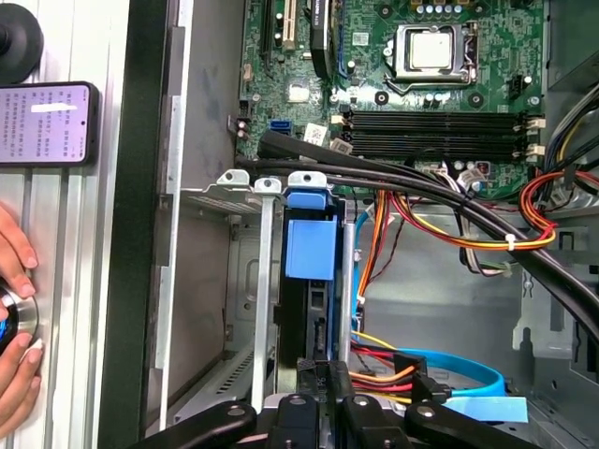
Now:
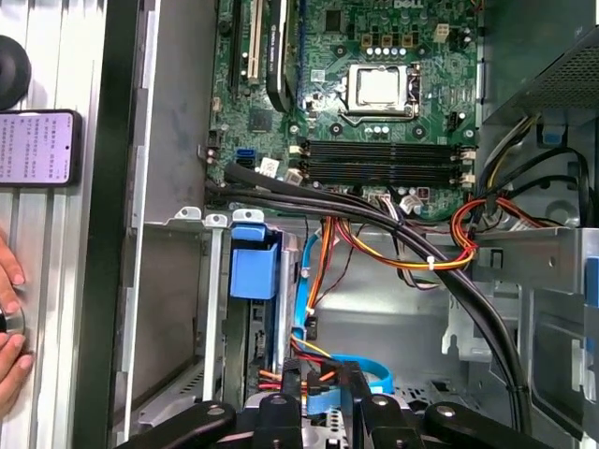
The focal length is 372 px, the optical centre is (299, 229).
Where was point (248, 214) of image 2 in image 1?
[307, 178]
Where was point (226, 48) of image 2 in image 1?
[256, 10]
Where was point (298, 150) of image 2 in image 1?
[340, 120]
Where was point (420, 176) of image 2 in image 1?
[479, 149]
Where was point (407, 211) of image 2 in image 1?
[466, 188]
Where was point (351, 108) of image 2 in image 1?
[399, 75]
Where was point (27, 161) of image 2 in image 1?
[40, 138]
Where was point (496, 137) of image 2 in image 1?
[565, 105]
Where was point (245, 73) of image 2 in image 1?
[280, 36]
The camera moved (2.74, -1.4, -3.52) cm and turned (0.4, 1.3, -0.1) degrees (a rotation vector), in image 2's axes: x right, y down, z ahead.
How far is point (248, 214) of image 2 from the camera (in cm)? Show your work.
In image 1: (307, 178)
Lens distortion: small
Without the rotation = (307, 178) rotated by (-0.4, -1.3, 0.1) degrees = (299, 181)
Shift in x = 299 − 248 = 51 px
Pixels from centre = 299 − 299 = 0 px
Depth = (focal length × move right − pixels from centre × move ahead) / shift = (372 × 2.74 − 0 × (-3.52)) / 51 = (1019.28 − 0) / 51 = 1019.28 / 51 = 20.0 cm
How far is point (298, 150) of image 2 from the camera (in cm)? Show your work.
In image 1: (340, 120)
Lens distortion: small
Without the rotation = (340, 120) rotated by (-0.4, -1.3, 0.1) degrees = (332, 123)
Shift in x = 332 − 298 = 34 px
Pixels from centre = 332 − 299 = 33 px
Depth = (focal length × move right − pixels from centre × move ahead) / shift = (372 × 2.74 − 33 × (-3.52)) / 34 = (1019.28 − (-116.16)) / 34 = 1135.44 / 34 = 33.4 cm
